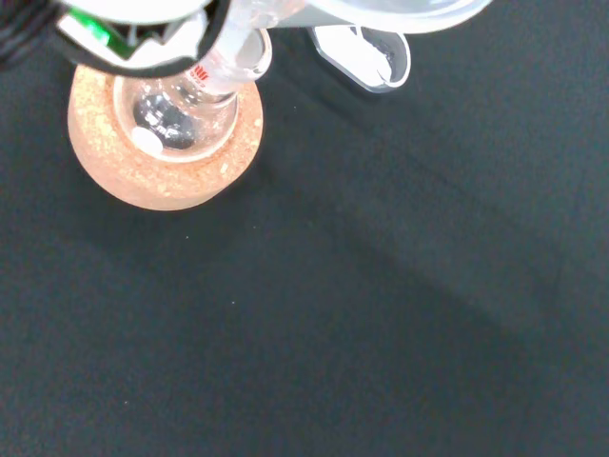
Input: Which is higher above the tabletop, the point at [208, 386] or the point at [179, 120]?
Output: point at [179, 120]
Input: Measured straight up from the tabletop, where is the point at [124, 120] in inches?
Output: 1.2
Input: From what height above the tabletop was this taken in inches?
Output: 10.1
